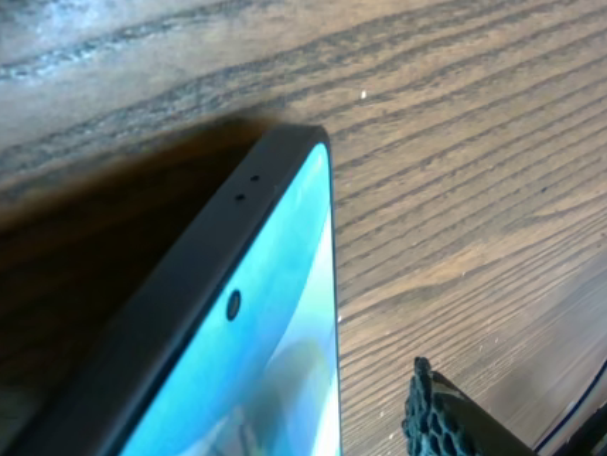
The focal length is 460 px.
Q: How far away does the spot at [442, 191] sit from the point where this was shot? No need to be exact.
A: About 12 cm
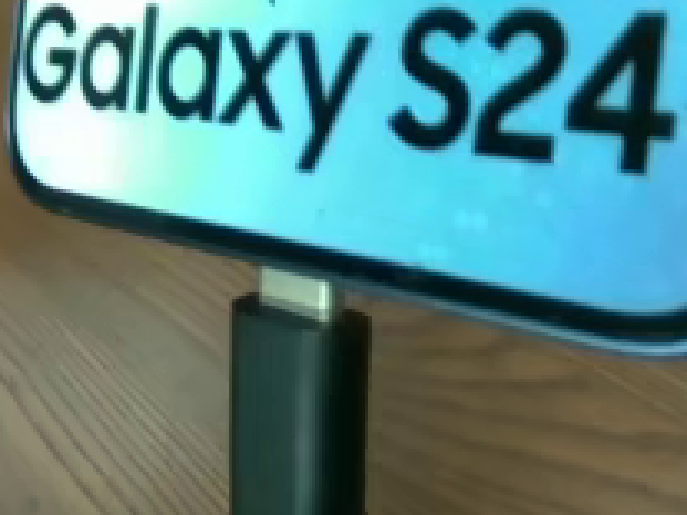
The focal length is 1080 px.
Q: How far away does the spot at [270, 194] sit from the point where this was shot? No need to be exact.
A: About 8 cm
